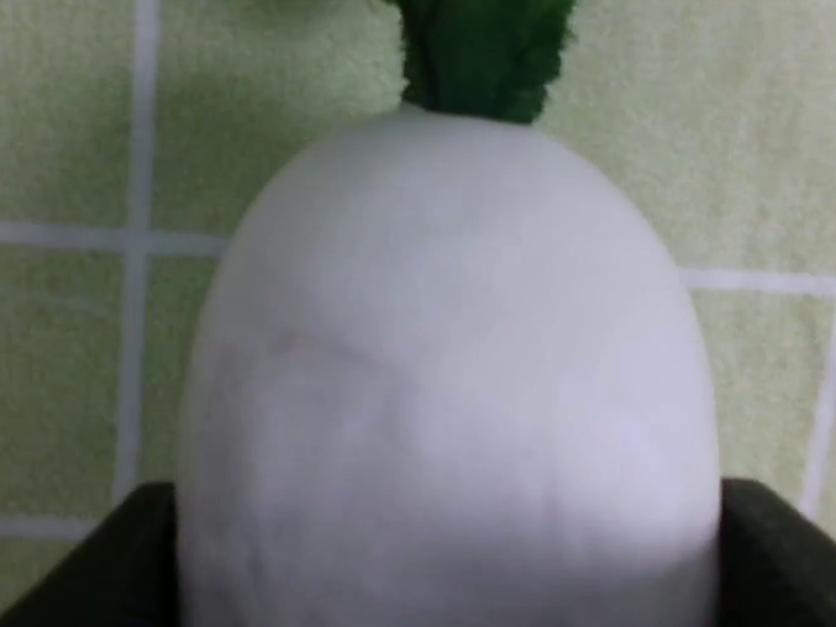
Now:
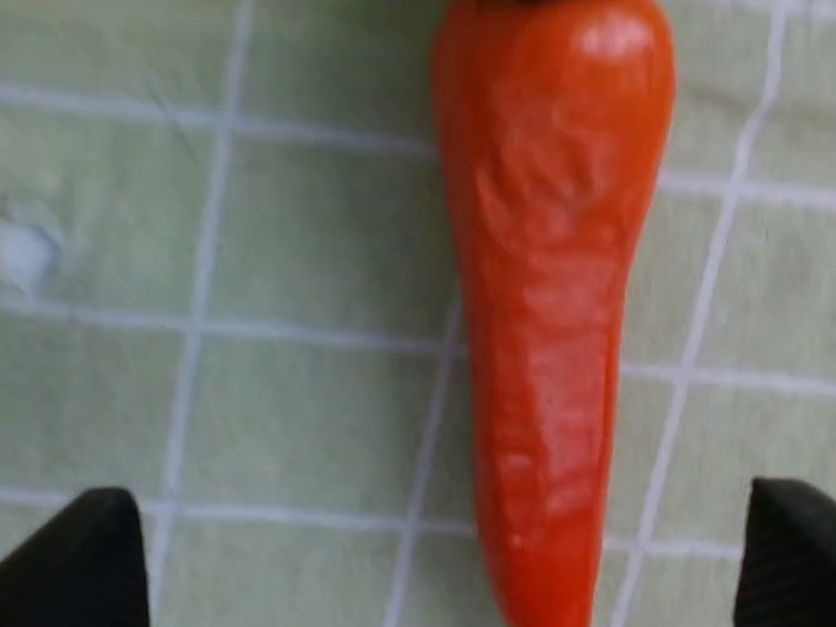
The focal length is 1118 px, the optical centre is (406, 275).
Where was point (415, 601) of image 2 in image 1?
out of view
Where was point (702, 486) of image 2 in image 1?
out of view
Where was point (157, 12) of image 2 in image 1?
out of view
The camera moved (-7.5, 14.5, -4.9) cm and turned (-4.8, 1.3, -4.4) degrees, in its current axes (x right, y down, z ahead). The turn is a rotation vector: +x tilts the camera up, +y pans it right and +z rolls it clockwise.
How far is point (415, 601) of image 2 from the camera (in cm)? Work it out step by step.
Match in image 1: out of view, so can't triangulate
Depth ≈ 23.5 cm
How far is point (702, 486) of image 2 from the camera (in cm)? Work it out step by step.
Match in image 1: out of view, so can't triangulate
Depth ≈ 23.8 cm
